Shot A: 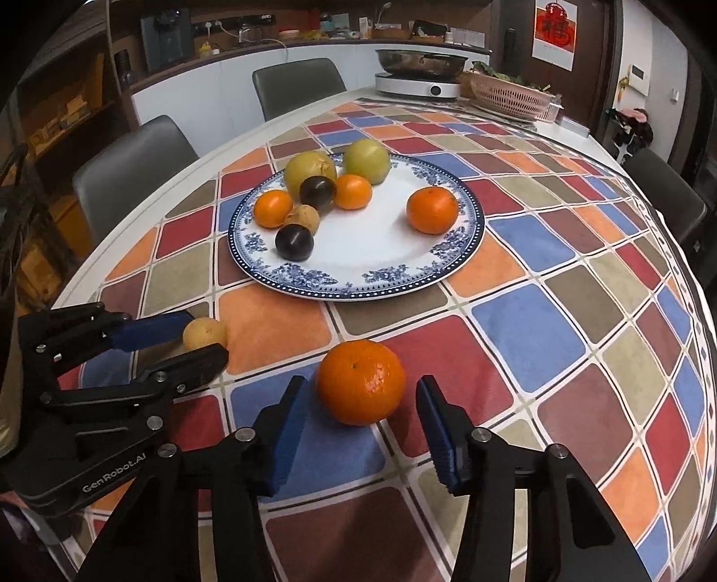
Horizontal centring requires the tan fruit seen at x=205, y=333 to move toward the right.
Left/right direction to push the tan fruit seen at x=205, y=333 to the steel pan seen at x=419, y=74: right.
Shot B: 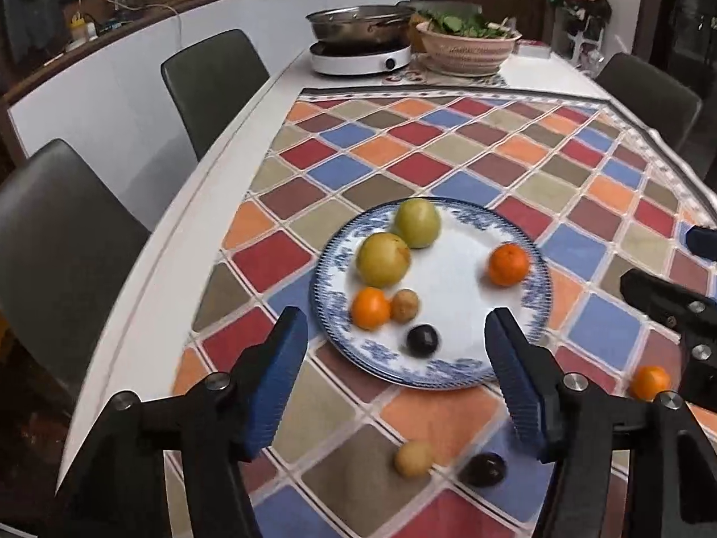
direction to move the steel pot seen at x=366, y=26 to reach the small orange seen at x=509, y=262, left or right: right
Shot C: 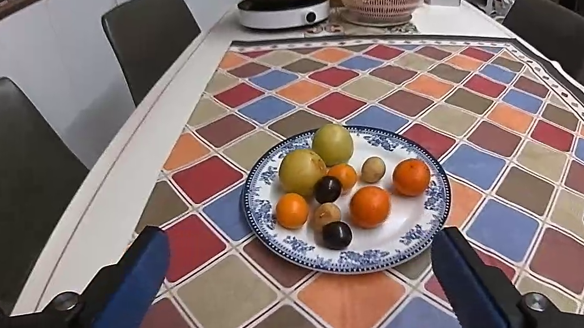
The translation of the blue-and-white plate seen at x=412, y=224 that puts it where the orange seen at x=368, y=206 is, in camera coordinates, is 45 mm to the left, 20 mm up and 3 mm back.
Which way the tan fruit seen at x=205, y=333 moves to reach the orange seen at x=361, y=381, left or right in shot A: right.
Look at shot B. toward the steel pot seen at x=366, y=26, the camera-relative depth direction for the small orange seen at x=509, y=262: farther
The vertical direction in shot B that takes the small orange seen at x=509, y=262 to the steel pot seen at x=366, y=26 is up.
